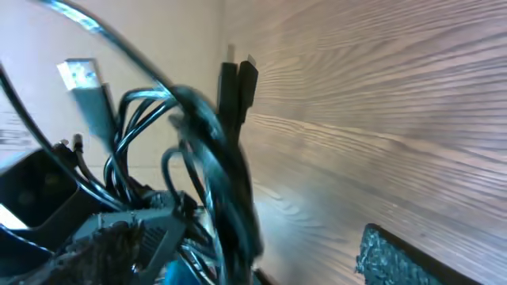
The width across the silver flat plug works out to 15 mm.
Tip to tip, the silver flat plug measures about 40 mm.
